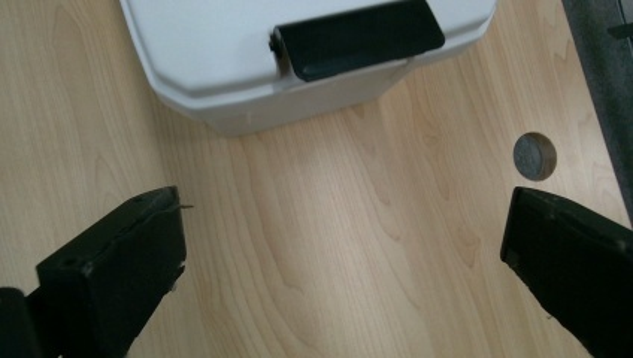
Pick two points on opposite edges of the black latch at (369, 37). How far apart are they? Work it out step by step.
Actual size ≈ 7.3 cm
Edge pixels: (277, 57), (436, 23)
Size in pixels = sqrt((436 - 277)^2 + (57 - 23)^2) = 163 px
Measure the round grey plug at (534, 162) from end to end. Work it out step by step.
Actual size ≈ 5.0 cm
Edge pixels: (534, 132), (534, 181)
Size in pixels = 181 - 132 = 49 px
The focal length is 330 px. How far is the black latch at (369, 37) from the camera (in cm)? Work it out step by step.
Depth = focal length * actual size / size in pixels = 330 * 7.3 / 163 = 14.8 cm
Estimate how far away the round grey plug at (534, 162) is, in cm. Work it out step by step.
Depth = focal length * actual size / size in pixels = 330 * 5.0 / 49 = 33.7 cm
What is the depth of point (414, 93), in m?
0.306
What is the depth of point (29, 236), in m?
0.247
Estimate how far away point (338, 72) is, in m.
0.136
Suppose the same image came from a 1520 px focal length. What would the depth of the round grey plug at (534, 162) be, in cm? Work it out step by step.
Depth = focal length * actual size / size in pixels = 1520 * 5.0 / 49 = 155.1 cm
